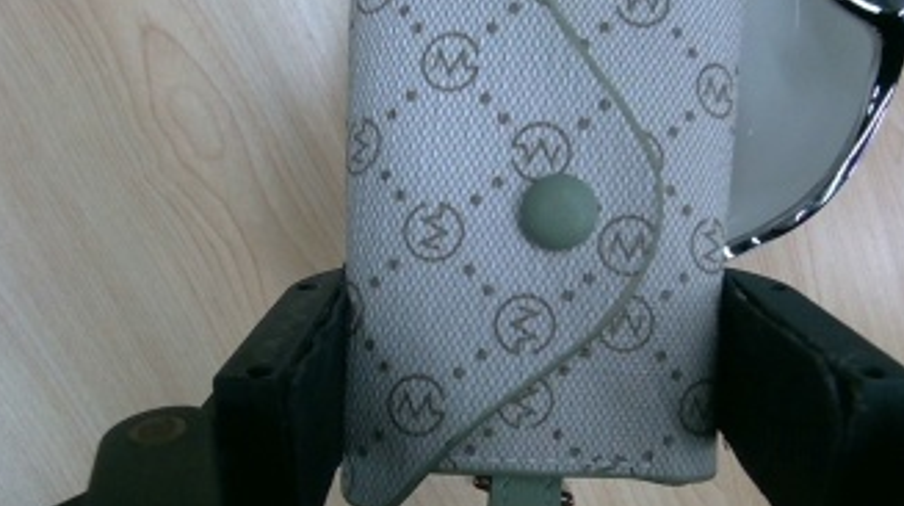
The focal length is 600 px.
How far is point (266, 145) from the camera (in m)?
0.20
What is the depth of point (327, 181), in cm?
21.0
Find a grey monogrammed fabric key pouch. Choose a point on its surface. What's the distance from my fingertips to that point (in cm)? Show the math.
Where the fingertips would meet: at (527, 305), depth ≈ 11.2 cm
Grey monogrammed fabric key pouch: at (543, 48), depth ≈ 8.3 cm
Ahead = object depth - fingertip depth = 8.3 - 11.2 = -2.9 cm
Right of the fingertips ≈ 0.0 cm
Down from the fingertips ≈ -3.7 cm
Straight-line distance = √(ahead² + right² + down²) = √((-2.9)² + 0.0² + (-3.7)²) = 4.7 cm
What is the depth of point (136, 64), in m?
0.19
